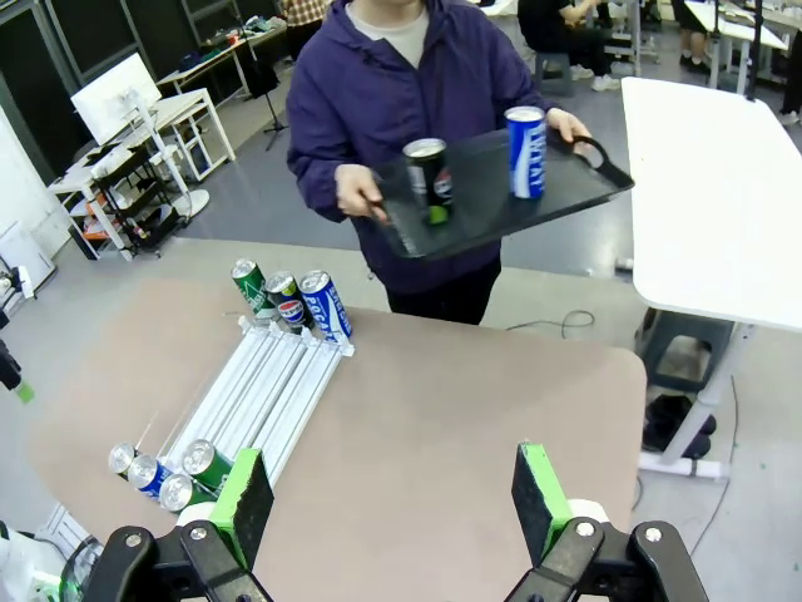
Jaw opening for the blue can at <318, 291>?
Roughly 5.1 centimeters.
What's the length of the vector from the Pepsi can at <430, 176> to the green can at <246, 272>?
roughly 37.3 centimeters
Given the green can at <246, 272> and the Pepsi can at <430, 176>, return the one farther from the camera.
The green can.
